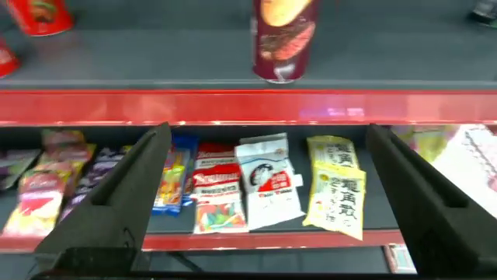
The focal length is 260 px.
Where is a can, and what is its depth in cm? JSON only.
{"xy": [283, 19], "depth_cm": 23.6}
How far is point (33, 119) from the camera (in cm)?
28.8
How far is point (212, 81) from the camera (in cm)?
29.0
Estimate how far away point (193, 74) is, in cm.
30.2
